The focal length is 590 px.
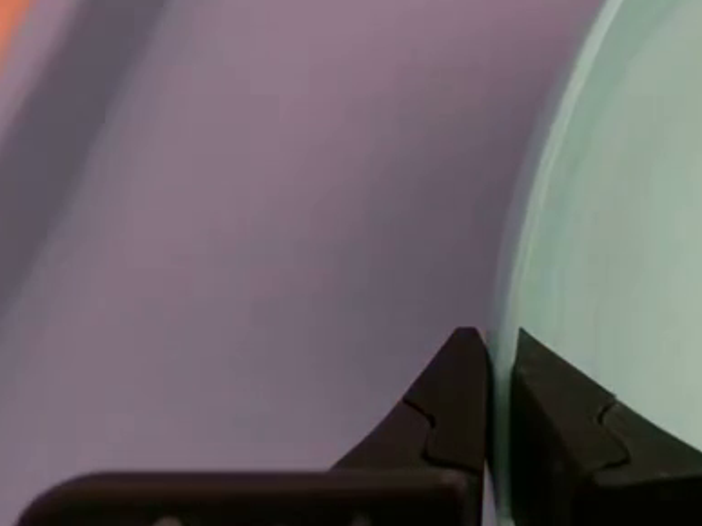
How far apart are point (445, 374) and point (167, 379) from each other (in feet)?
0.378

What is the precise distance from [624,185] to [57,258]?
148 millimetres

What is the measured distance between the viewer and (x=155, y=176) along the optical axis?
0.173 meters

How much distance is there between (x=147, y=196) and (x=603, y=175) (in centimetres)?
12.3

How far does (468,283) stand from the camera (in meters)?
0.188

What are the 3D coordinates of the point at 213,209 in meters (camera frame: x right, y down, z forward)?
(-0.039, -0.016, 0.175)

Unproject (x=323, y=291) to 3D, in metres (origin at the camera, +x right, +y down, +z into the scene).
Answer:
(-0.008, 0.008, 0.181)

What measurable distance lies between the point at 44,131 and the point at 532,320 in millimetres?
127

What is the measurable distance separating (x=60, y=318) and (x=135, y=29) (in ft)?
0.266

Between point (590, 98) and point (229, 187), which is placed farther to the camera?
point (229, 187)

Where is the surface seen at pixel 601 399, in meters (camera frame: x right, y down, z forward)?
(0.032, 0.017, 0.070)

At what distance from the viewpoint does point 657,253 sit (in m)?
0.122

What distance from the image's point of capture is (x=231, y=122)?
0.577ft

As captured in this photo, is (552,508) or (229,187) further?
(229,187)

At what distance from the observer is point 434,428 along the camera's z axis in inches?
2.57

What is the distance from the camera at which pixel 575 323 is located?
11.8 centimetres

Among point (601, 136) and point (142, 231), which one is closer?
point (601, 136)

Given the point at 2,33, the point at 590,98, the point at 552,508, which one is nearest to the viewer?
the point at 552,508

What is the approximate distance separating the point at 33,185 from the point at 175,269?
41 millimetres

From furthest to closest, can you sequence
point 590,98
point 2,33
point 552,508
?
point 2,33, point 590,98, point 552,508

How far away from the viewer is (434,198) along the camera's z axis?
7.32 inches

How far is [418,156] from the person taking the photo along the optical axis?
0.185 metres

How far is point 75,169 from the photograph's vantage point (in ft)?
0.551
